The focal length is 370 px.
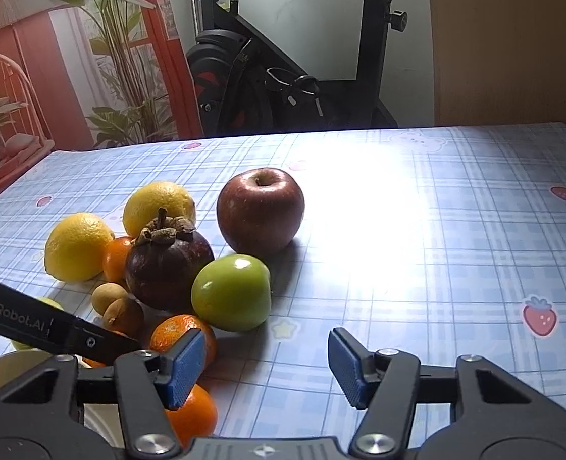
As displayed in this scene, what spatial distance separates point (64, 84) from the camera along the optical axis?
865 mm

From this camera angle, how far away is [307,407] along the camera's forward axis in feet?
0.606

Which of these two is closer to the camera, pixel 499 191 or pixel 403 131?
pixel 499 191

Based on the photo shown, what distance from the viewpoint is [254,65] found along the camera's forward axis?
1128 millimetres

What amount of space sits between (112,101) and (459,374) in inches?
45.26

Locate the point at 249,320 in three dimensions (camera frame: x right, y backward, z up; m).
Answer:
(-0.019, -0.215, -0.053)

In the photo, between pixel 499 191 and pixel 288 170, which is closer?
pixel 499 191

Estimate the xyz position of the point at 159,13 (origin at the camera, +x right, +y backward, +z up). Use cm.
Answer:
(-37.9, -101.3, 68.8)

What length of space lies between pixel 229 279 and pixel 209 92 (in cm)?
121.7

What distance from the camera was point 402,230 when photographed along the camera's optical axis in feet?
0.948

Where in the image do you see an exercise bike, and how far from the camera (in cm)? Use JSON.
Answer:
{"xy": [256, 38], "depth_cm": 106.7}

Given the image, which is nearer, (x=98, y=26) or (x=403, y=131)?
(x=403, y=131)

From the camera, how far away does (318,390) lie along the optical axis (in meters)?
0.193

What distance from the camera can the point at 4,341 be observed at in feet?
0.827

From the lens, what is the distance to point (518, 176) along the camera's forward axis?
0.322 metres

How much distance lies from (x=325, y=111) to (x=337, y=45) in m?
0.385

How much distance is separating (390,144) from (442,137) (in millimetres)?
68

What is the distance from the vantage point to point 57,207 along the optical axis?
435 mm
